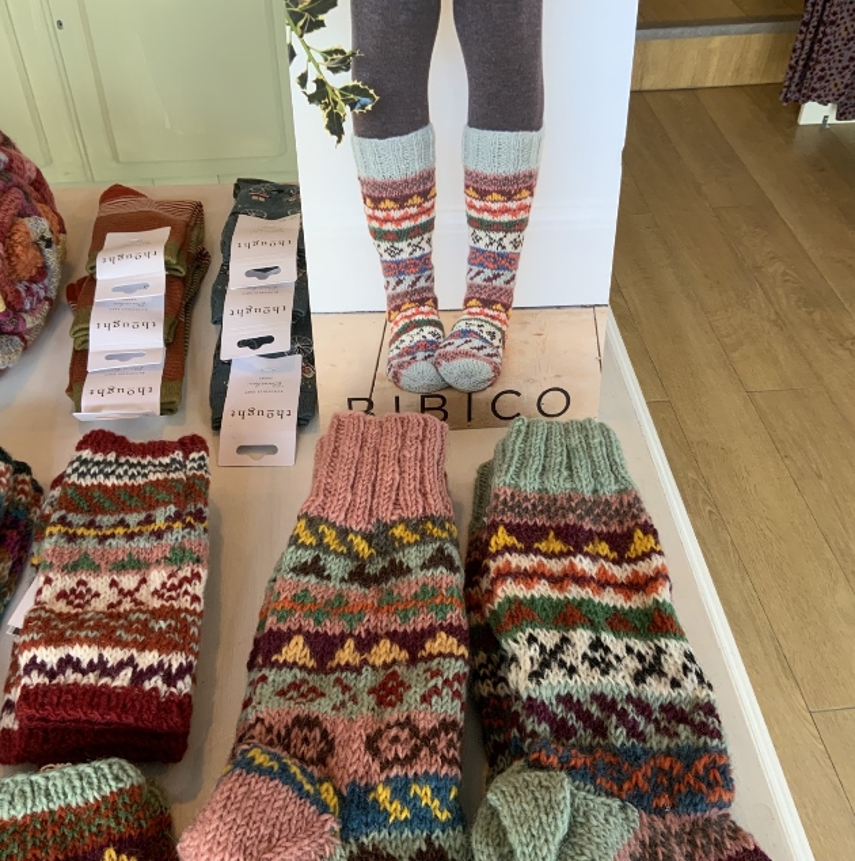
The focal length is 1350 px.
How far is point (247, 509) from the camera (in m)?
1.026
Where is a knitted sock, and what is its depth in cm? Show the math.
Position in the image: (589, 667)
Opposite edges: (532, 423), (630, 858)
Size in the image = √((630 - 532)² + (858 - 423)²) = 446 px
True size ≈ 28.0 cm
Distance from the camera = focal length · true size / size in the image = 1350 · 28.0 / 446 = 84.8 cm
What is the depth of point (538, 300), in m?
1.041
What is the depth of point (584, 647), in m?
0.857
